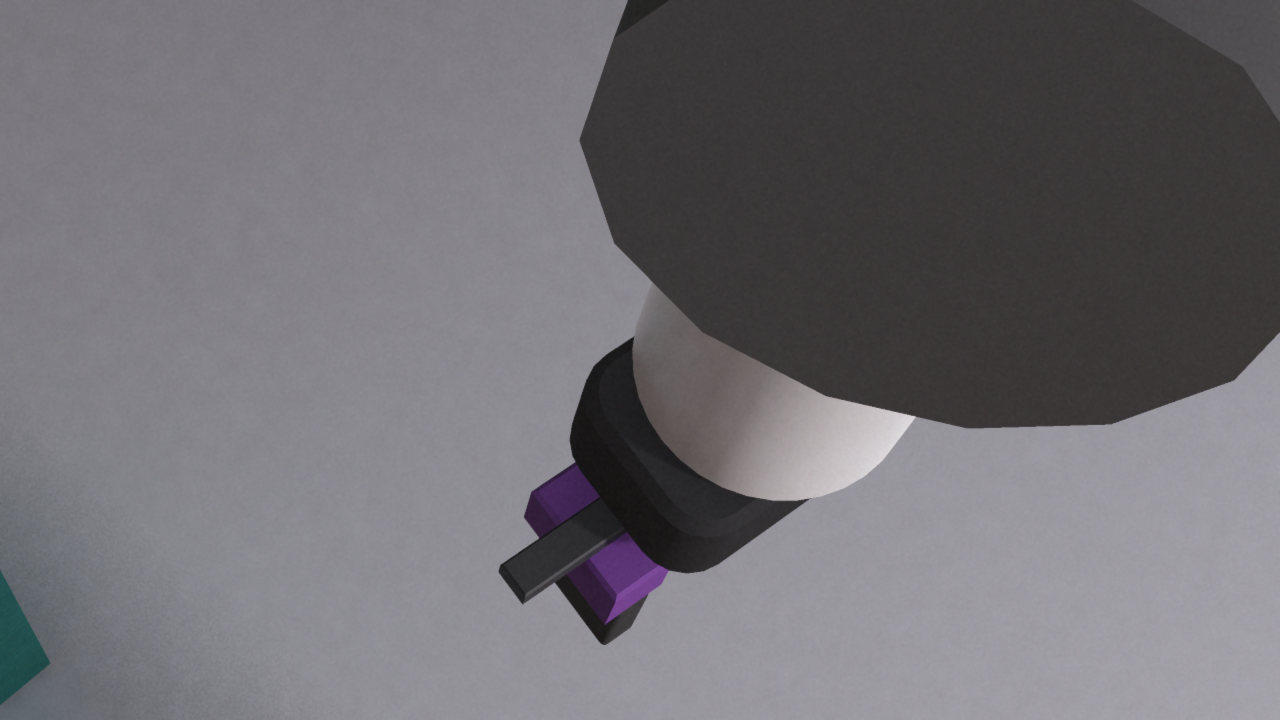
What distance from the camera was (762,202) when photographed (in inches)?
9.81

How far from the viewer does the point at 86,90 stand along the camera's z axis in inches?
80.38

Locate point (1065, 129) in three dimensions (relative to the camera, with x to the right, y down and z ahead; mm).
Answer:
(46, -25, 225)

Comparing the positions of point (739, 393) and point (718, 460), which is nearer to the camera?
point (739, 393)

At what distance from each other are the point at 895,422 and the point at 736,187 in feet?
0.406

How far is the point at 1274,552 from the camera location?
174.8cm

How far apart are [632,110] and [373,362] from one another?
1.635 m

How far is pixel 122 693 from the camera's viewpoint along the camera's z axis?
167.7cm

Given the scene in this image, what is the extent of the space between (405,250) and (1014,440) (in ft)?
1.923

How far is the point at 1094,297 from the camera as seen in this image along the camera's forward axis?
247mm

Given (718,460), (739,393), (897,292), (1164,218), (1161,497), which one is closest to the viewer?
(1164,218)

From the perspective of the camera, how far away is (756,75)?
23.1 centimetres

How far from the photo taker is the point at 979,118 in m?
0.227

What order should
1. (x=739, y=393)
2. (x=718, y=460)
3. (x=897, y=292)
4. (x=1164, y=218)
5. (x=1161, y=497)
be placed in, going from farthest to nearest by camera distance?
(x=1161, y=497) → (x=718, y=460) → (x=739, y=393) → (x=897, y=292) → (x=1164, y=218)

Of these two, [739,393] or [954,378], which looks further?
[739,393]

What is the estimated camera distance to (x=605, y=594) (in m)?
0.422

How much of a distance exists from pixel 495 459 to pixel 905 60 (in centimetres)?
159.0

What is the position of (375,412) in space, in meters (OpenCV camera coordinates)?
(-0.234, 0.046, 1.828)

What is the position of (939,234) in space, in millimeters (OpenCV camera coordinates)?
(36, -15, 245)

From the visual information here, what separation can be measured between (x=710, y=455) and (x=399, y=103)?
1.692m

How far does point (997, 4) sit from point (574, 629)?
1521 millimetres

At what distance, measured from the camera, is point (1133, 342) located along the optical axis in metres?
0.252

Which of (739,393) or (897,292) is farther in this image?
(739,393)
